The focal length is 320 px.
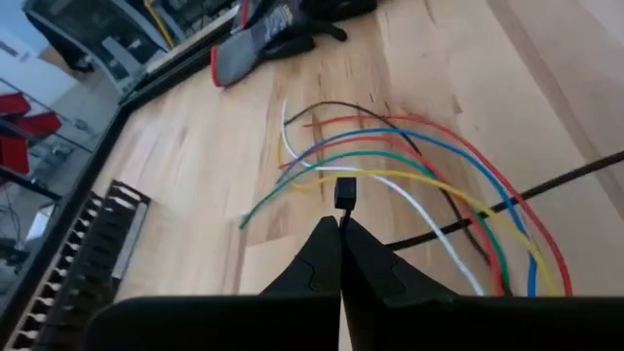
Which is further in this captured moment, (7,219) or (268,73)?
(7,219)

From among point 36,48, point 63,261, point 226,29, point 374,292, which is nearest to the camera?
point 374,292

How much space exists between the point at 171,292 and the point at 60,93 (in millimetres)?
4475

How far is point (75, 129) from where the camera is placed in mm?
3507

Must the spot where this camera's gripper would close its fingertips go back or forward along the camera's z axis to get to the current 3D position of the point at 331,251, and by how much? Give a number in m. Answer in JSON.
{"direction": "back", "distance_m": 0.032}

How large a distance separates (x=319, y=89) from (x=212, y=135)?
0.503 ft

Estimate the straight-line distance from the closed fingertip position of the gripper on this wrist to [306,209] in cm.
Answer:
13.3

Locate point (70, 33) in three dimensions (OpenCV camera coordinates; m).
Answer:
(-1.525, -0.905, 1.954)

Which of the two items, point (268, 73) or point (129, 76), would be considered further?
point (129, 76)

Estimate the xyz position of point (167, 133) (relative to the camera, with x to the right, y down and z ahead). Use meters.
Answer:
(-0.219, -0.067, 0.467)

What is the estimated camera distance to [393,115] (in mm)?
246

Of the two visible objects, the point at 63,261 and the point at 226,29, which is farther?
the point at 226,29

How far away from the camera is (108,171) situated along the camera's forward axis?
0.510 m

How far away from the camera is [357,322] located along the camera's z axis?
0.261 feet

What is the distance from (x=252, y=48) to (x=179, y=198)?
20.9 centimetres

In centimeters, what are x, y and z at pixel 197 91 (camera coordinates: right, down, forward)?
(-18.2, -13.6, 49.0)

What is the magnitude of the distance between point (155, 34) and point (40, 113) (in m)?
2.460

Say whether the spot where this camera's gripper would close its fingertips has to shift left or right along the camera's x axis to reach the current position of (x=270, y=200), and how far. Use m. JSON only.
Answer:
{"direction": "left", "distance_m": 0.047}

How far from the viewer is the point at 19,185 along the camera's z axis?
108.90 inches

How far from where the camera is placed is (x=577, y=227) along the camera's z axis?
14.6cm

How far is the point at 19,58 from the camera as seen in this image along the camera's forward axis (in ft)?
11.264

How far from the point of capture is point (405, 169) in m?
0.214

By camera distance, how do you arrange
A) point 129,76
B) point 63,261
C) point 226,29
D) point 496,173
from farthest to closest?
point 129,76, point 226,29, point 63,261, point 496,173

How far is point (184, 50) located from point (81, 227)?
0.362 meters

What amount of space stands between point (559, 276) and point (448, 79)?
153mm

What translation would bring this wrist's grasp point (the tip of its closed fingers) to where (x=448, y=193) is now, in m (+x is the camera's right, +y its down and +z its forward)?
(0.070, -0.010, 0.079)

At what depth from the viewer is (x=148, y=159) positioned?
451 millimetres
